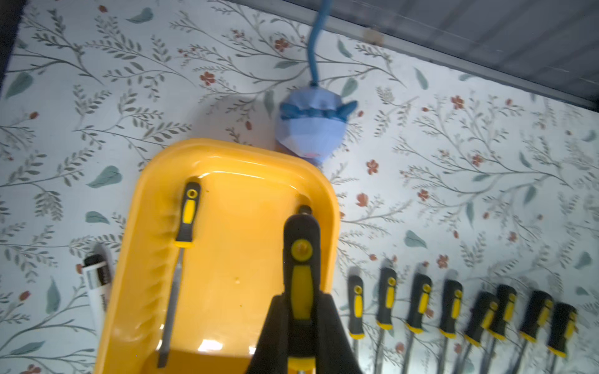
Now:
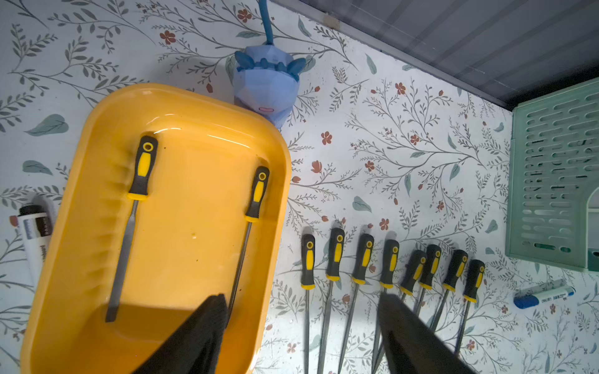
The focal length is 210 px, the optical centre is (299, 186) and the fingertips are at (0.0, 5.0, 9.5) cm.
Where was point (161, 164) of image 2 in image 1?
[204, 208]
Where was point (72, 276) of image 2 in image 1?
[129, 326]
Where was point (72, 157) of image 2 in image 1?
[127, 211]
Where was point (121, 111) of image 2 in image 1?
[169, 165]
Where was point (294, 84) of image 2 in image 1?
[344, 127]
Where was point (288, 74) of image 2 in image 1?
[337, 118]
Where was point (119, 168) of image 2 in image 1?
[166, 217]
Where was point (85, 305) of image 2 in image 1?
[140, 352]
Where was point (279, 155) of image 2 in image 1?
[322, 194]
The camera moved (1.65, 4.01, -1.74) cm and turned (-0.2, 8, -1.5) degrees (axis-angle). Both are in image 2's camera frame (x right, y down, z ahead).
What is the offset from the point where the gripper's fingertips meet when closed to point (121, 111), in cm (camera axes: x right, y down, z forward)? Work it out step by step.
In image 1: (169, 165)
Lens distortion: small
Without the rotation = (169, 165) rotated by (0.2, -8, 1.5) degrees = (125, 158)
Parallax in y = 158 - 111 = 47 px
Pixels from centre = 158 - 186 = -28 px
Depth = (focal length · move down - pixels from centre · move ahead) / parallax = (210 · 4.01 - (-28) · (-1.74)) / 47 = (842.1 - 48.72) / 47 = 793.38 / 47 = 16.9 cm
Right of the camera ≈ -14.3 cm
Down from the camera ≈ -5.7 cm
Offset = (right, down, depth) - fingertips = (-14.3, -5.7, 16.9) - (0.0, 5.0, 9.5) = (-14.3, -10.7, 7.4) cm
Between the fingers? no
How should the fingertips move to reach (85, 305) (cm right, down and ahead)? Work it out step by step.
In image 1: (140, 352)
Lens distortion: small
Without the rotation = (140, 352) rotated by (0.2, -8, 1.5) degrees = (83, 367)
Parallax in y = 367 - 305 = 62 px
Pixels from centre = 367 - 186 = 181 px
Depth = (focal length · move down - pixels from centre · move ahead) / parallax = (210 · 4.01 - 181 · (-1.74)) / 62 = (842.1 - (-314.94)) / 62 = 1157.04 / 62 = 18.7 cm
Right of the camera ≈ -19.1 cm
Down from the camera ≈ 9.9 cm
Offset = (right, down, depth) - fingertips = (-19.1, 9.9, 18.7) - (0.0, 5.0, 9.5) = (-19.1, 4.9, 9.2) cm
Between the fingers? no
